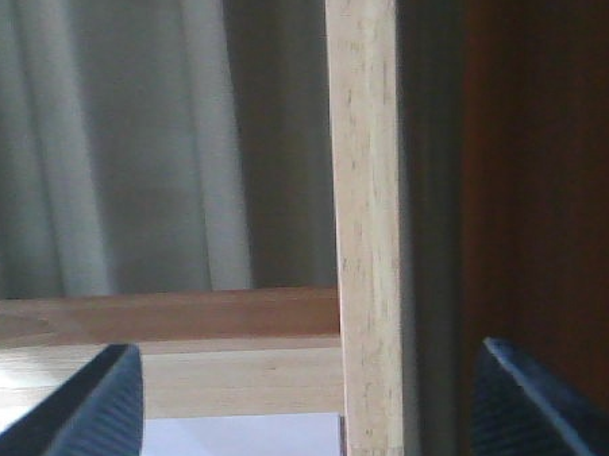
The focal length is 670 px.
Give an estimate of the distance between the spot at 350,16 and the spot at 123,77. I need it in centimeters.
44.6 cm

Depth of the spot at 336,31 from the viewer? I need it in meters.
0.141 m

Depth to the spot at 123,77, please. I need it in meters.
0.548 m

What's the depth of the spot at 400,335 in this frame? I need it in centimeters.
16.0 cm

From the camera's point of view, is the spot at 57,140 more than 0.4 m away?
Yes

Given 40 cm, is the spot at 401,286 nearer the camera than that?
Yes

